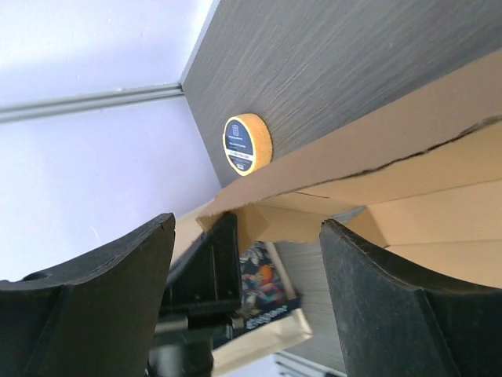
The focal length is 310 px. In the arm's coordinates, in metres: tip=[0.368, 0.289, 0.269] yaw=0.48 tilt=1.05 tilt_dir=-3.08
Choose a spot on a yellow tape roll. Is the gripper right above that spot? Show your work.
Yellow tape roll: pixel (246, 135)
Where the gripper would land: (490, 135)
Error right in the picture ≈ -0.323 m
Error up in the picture ≈ -0.089 m
Picture right, in the arm's axes = (cos(yaw), sin(yaw)) = (cos(0.48), sin(0.48)) = (0.887, 0.462)
Picture up, in the arm's axes = (-sin(yaw), cos(yaw)) = (-0.462, 0.887)
Move = error right · picture right + error up · picture up = -0.323 · (0.887, 0.462) + (-0.089) · (-0.462, 0.887) = (-0.245, -0.228) m
Target = tip + move = (0.368, 0.289) + (-0.245, -0.228) = (0.123, 0.061) m
Length of the move = √((-0.245)² + (-0.228)²) = 0.335 m
Lined up (within 0.02 m)? 0.335 ≥ 0.02, so no
